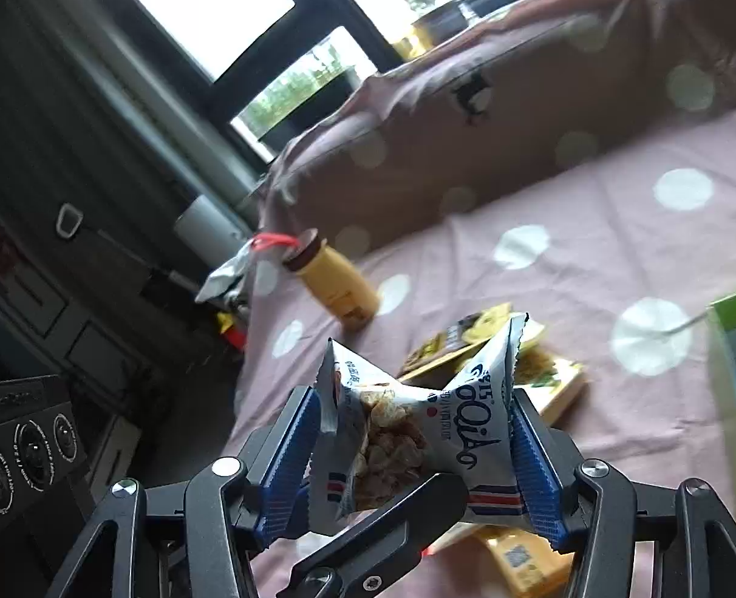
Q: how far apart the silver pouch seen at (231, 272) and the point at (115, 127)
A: 0.867 metres
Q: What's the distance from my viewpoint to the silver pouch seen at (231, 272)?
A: 0.848 metres
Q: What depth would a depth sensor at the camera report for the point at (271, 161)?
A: 1.390 metres
